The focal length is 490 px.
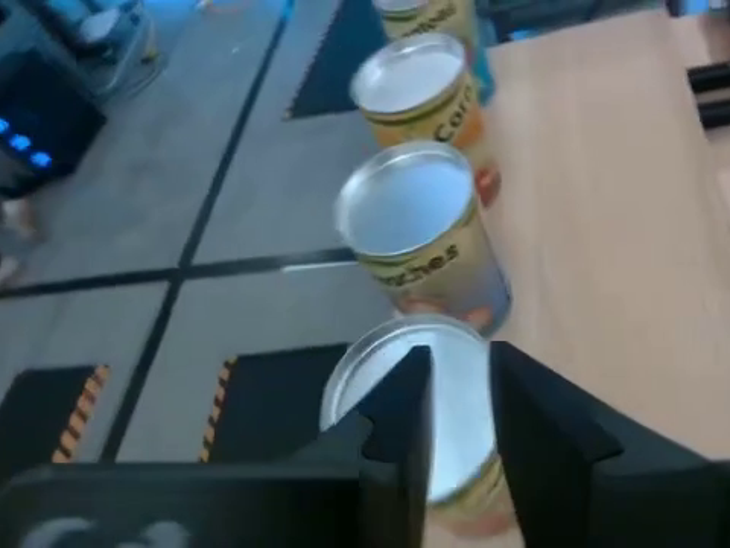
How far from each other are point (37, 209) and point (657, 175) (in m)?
3.133

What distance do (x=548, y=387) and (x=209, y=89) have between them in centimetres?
293.1

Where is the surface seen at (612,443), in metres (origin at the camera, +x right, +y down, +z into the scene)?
(0.031, 0.022, 0.059)

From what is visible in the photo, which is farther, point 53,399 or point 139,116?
point 139,116

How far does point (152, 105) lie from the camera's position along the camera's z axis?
2.851 meters

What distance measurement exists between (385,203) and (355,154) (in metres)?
1.760

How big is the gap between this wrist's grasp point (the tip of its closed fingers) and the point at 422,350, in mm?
12

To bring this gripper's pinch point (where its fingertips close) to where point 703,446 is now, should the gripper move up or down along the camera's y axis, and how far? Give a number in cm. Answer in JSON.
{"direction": "down", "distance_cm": 5.4}

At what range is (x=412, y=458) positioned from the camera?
0.211 ft

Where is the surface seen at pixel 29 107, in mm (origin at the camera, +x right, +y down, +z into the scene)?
(-1670, -834, 2630)

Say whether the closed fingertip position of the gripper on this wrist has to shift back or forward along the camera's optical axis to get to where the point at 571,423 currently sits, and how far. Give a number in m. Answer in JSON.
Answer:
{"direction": "back", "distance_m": 0.042}

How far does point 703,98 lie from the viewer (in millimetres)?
450

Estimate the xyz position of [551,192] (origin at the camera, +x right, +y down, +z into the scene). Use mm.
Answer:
(116, -51, 297)

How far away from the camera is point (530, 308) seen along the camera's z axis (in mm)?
262

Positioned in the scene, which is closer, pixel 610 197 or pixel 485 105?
pixel 610 197

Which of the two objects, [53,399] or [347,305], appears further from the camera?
[53,399]

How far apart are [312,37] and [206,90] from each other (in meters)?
0.636

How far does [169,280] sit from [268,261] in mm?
452

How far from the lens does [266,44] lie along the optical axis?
2.728 m

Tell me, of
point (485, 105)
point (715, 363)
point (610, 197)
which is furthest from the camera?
point (485, 105)

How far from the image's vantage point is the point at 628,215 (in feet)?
0.877

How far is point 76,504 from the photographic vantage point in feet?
0.125

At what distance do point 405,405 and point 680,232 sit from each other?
244mm

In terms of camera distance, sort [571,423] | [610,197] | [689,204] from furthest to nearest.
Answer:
[610,197]
[689,204]
[571,423]

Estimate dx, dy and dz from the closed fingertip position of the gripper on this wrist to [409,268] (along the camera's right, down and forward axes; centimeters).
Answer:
(-0.2, -2.2, 9.7)

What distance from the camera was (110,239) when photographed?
2.310 meters

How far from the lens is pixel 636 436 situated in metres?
0.062
